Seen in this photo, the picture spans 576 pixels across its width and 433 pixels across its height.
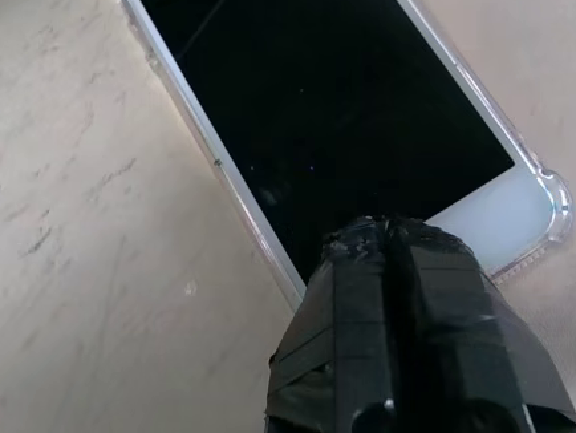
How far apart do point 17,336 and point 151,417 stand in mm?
32

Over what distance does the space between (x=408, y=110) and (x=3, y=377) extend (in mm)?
95

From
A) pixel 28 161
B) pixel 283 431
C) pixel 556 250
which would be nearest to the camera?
pixel 283 431

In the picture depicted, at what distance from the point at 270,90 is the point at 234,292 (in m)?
0.041

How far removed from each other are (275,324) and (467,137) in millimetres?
52

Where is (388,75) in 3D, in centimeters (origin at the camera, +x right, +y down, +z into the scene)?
(2.1, -2.9, 10.6)

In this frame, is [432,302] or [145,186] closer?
[432,302]

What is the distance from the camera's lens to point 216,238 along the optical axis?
0.344 ft

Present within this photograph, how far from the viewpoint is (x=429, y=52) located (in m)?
0.106

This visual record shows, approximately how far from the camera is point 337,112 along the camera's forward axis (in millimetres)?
105

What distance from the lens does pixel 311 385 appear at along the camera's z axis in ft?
0.193

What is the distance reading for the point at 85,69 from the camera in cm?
11.7

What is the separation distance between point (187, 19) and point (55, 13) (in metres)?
0.032

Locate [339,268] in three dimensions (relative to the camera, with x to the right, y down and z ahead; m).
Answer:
(0.007, 0.008, 0.076)

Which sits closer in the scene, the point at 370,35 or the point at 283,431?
the point at 283,431

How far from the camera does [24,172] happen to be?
0.379 ft

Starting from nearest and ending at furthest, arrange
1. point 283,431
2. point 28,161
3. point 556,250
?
point 283,431 < point 556,250 < point 28,161

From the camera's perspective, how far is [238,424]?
97 mm

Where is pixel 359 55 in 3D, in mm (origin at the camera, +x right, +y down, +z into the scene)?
(15, -34, 108)

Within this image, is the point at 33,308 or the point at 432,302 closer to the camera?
the point at 432,302

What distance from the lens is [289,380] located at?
6.2 centimetres

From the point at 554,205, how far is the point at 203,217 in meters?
0.068

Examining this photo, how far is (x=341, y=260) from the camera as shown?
0.079m
